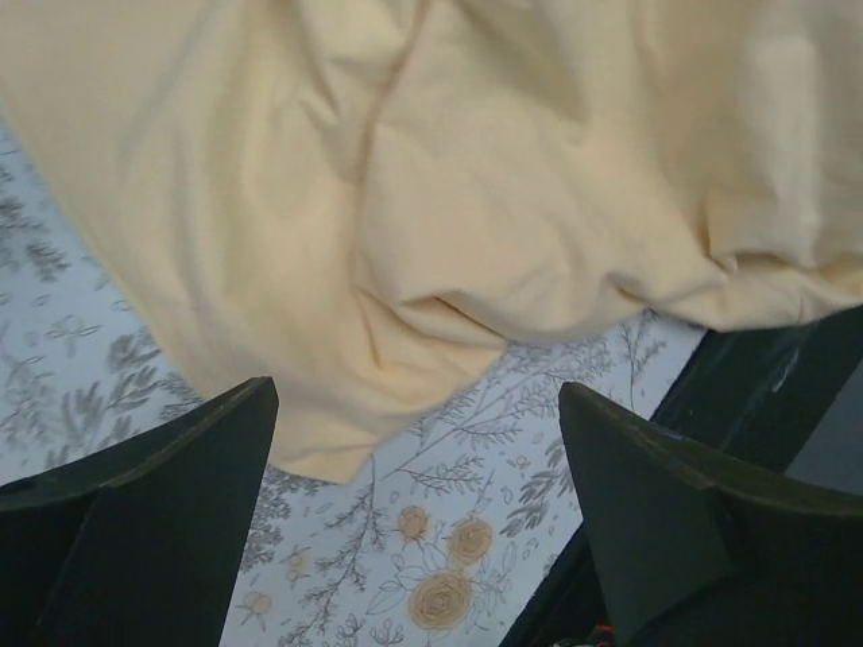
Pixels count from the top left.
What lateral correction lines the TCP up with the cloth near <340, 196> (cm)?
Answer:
Left 3.9 centimeters
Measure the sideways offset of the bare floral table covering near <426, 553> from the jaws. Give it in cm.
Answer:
Right 0.5 centimeters
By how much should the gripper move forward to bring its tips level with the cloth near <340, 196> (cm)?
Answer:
13.6 centimeters
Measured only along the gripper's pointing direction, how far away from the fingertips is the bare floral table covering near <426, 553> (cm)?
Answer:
1.4 centimeters
